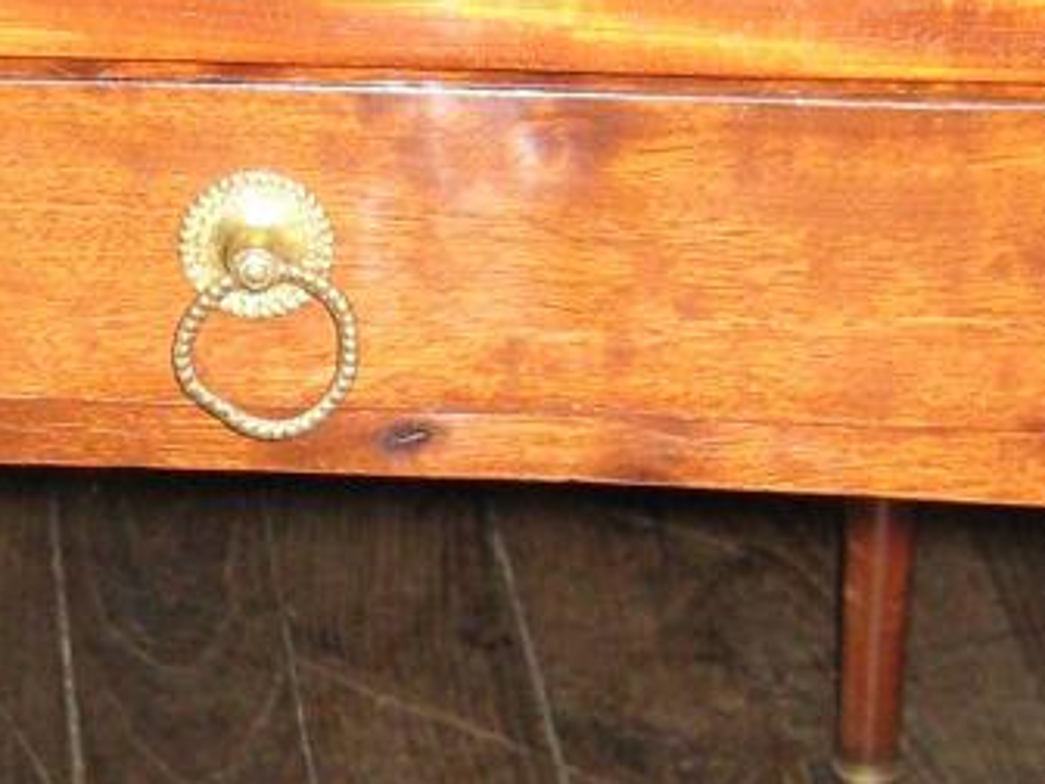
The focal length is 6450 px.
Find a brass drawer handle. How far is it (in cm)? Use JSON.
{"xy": [256, 281], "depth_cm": 150.0}
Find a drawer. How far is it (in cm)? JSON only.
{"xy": [427, 278], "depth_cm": 150.0}
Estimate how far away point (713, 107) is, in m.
1.476
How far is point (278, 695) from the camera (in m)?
2.591
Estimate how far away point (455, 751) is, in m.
2.549
